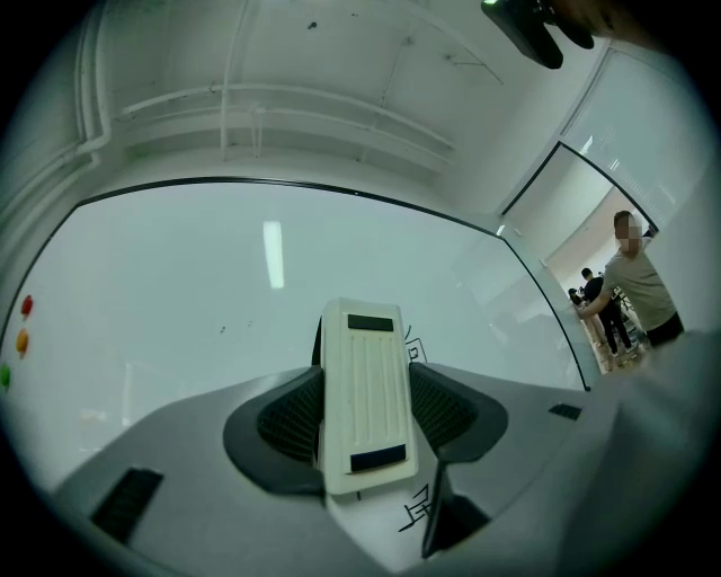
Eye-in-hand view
What's the distance to the eraser at (364, 398) from the camera position? Round it.
8 centimetres
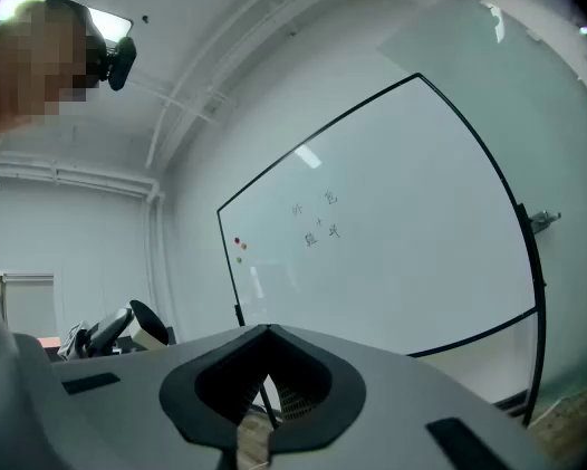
What's the distance to the whiteboard at (410, 246) from the camera position? Round it.
47 centimetres
